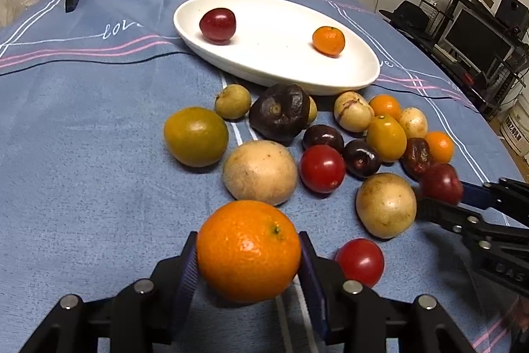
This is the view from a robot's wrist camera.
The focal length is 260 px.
Question: Suppose someone at the camera is told the dark purple fruit at <321, 134> is rightward of the small red fruit at <217, 24>. Were they told the truth?
Answer: Yes

Question: If the arm swaps the places of the small red fruit at <217, 24> and the dark purple fruit at <321, 134>, which way does the dark purple fruit at <321, 134> travel in the image, right or left?
Answer: Left

Question: Does the yellow-green fruit at <196, 134> fail to be nearer the camera than the small red fruit at <217, 24>?
Answer: No

